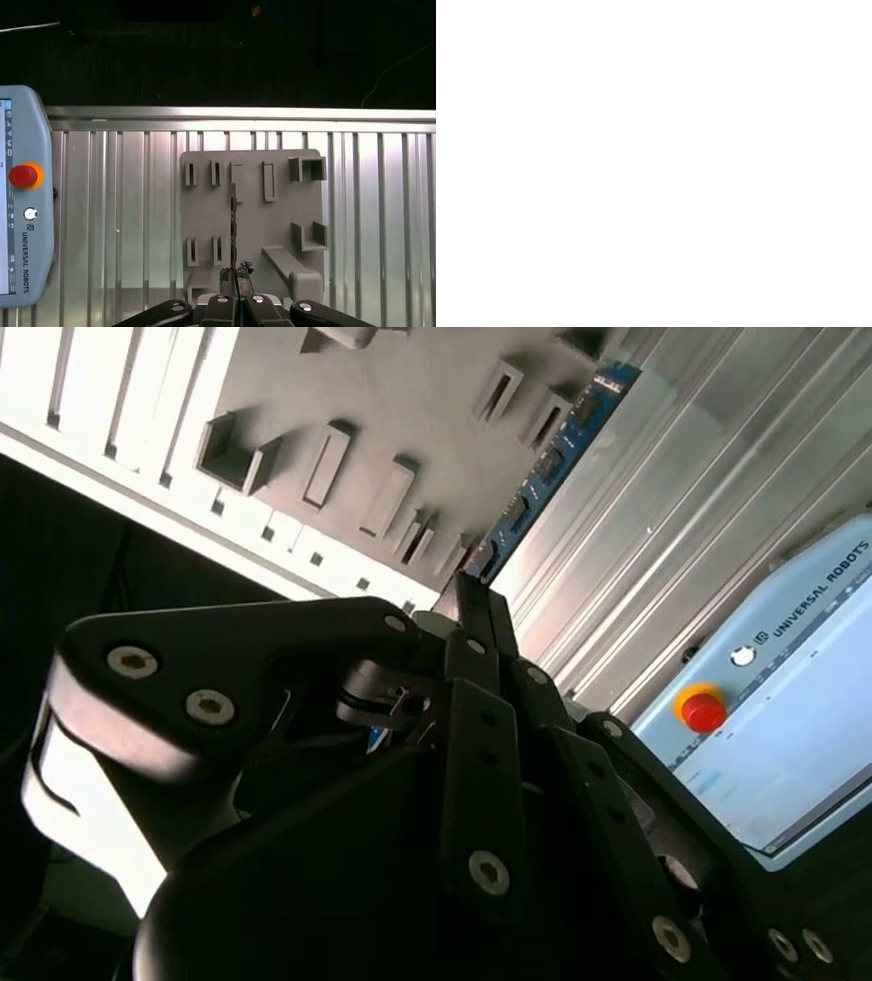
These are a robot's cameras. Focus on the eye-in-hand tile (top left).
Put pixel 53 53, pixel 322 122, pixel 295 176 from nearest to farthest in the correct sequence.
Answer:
pixel 295 176
pixel 322 122
pixel 53 53

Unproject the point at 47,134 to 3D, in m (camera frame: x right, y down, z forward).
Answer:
(-0.229, -0.045, 0.360)

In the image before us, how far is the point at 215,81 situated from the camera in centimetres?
125.1

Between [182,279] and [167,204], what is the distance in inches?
4.38

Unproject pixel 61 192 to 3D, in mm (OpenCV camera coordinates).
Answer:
(-226, 37, 390)

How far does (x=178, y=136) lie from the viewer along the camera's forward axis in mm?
402

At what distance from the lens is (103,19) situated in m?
1.256

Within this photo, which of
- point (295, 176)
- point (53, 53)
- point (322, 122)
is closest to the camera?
point (295, 176)

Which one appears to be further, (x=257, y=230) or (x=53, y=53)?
(x=53, y=53)

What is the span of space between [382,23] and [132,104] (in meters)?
1.272

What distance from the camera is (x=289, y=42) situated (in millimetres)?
1275

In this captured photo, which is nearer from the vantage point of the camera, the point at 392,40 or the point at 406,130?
the point at 406,130

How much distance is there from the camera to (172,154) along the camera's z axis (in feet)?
1.317

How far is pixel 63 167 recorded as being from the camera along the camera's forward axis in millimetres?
396

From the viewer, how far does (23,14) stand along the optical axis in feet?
4.000

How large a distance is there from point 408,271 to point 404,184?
0.135 m

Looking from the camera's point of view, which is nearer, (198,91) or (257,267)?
(257,267)

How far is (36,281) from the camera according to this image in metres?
0.351

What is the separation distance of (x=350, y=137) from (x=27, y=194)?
1.535 ft

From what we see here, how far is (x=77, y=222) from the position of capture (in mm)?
391

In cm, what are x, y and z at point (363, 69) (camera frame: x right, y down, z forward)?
(70.4, -46.9, 128.8)

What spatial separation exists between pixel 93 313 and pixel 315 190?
0.370 meters

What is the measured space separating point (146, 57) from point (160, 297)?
1138mm
